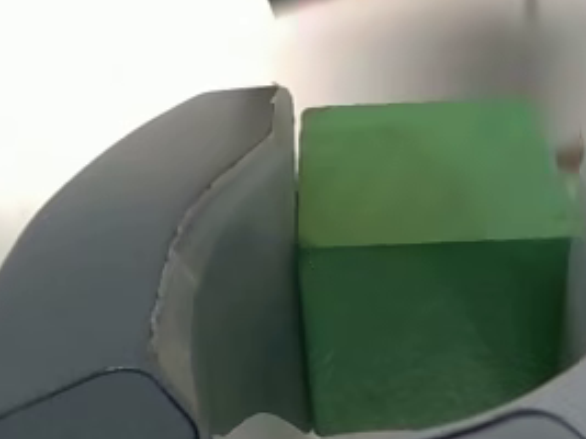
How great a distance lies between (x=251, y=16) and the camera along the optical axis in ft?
0.83

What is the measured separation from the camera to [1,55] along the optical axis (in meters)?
0.27

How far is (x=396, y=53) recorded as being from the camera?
0.847 feet

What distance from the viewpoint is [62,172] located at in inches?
11.38

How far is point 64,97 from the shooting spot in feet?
0.90

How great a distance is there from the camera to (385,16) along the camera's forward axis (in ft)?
0.83

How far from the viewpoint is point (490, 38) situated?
254 millimetres

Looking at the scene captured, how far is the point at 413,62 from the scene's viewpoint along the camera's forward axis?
0.852 feet

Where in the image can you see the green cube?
[433,238]
